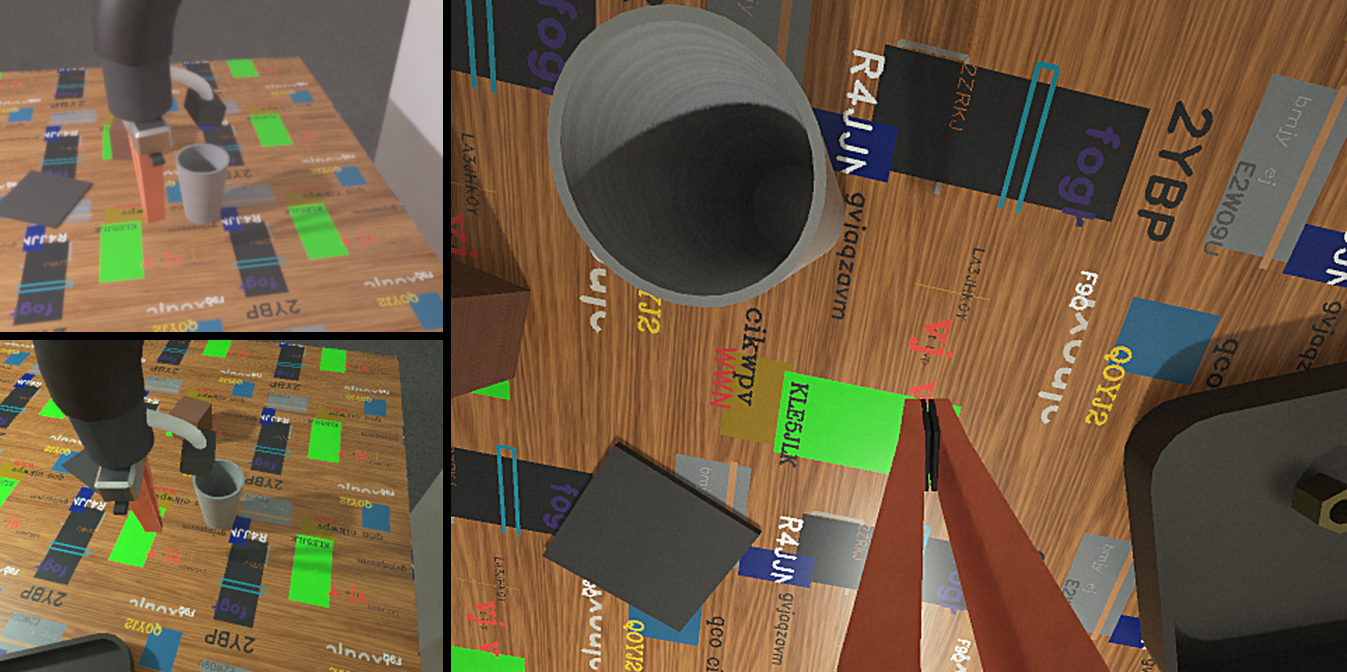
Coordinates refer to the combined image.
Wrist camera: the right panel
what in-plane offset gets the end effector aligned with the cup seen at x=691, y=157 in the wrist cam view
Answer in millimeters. left: 83 millimeters, up: 92 millimeters
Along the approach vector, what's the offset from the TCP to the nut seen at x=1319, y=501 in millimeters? 46 millimeters
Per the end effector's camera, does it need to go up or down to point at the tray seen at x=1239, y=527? down
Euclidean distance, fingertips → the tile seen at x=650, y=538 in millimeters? 207 millimeters
